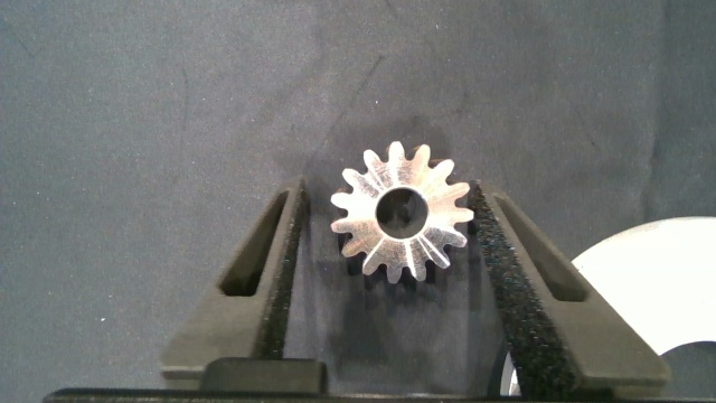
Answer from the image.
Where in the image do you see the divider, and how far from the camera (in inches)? not in frame
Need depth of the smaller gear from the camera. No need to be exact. about 5 inches
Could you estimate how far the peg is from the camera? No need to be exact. not in the image
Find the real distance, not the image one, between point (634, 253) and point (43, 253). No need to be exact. about 9 inches
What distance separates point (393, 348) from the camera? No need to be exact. about 5 inches
